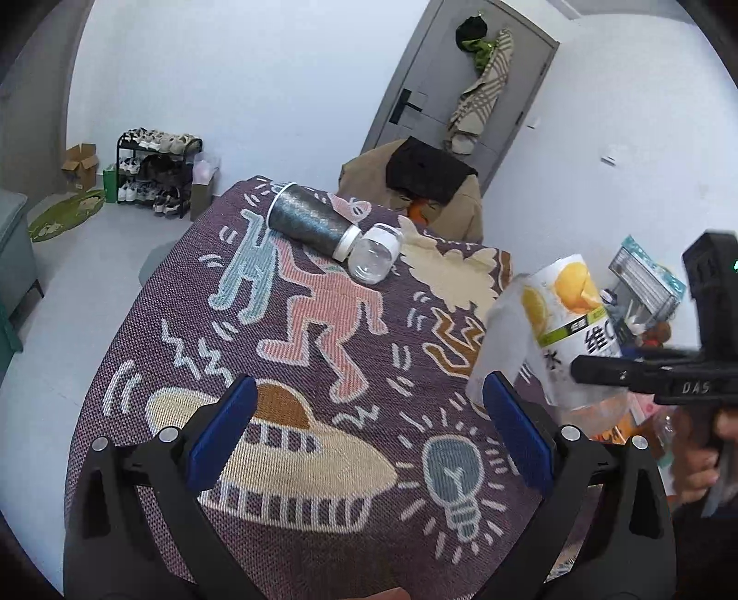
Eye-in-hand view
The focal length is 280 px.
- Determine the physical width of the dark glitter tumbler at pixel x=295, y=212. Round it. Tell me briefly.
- 7 cm or so.
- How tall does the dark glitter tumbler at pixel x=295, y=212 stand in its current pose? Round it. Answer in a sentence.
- I'd say 7 cm.
